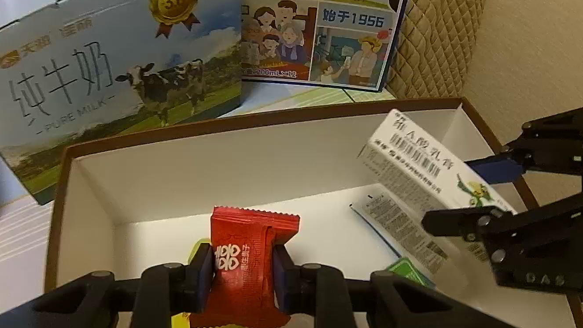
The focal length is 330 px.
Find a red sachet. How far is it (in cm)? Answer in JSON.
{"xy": [249, 240], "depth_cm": 14.7}
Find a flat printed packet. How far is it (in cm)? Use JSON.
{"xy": [394, 235], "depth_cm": 28.9}
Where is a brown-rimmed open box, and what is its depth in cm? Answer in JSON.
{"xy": [209, 178], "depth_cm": 27.4}
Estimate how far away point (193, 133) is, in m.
0.232
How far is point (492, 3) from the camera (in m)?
0.545
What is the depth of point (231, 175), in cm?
27.6
